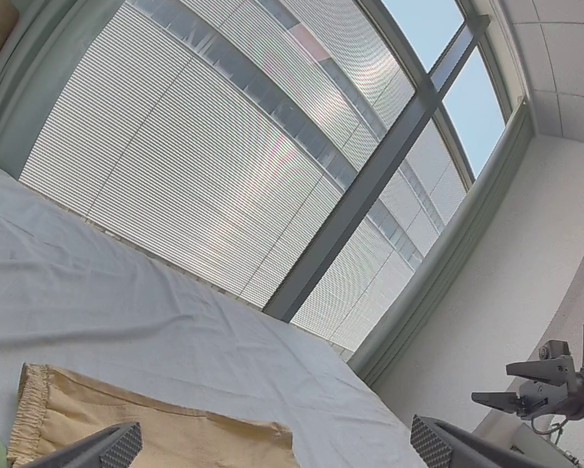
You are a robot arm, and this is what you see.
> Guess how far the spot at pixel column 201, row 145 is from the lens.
116.4 cm
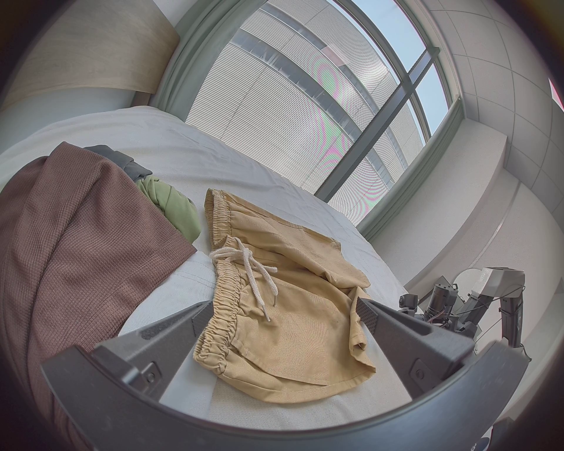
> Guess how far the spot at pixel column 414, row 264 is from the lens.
144.4 cm
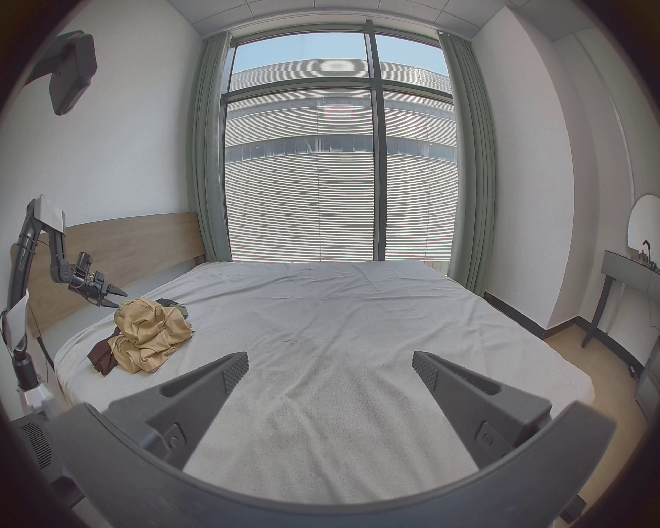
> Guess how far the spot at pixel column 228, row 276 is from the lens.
112.1 cm
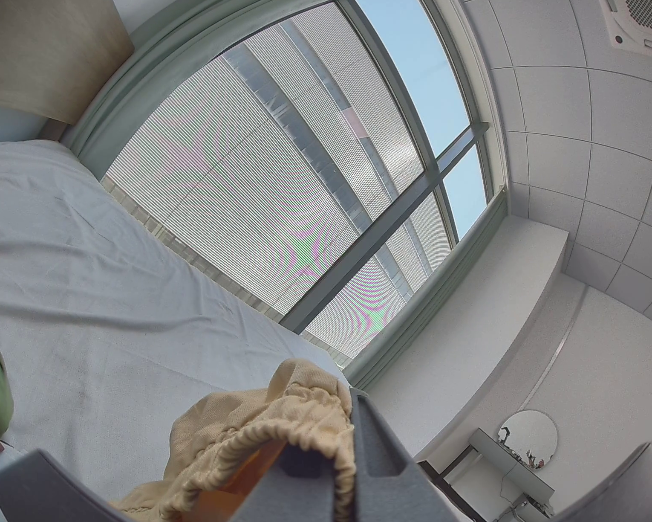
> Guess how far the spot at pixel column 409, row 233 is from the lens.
171.3 cm
